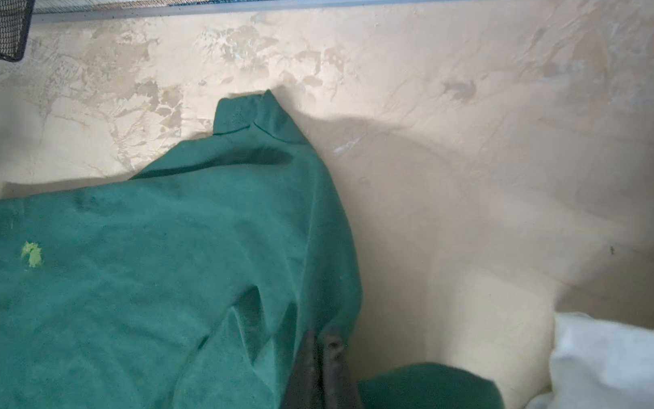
more distant: point [33, 347] or point [255, 197]	Point [33, 347]
point [33, 347] → point [459, 195] length	16.5 inches
point [459, 195] camera distance	7.6 inches
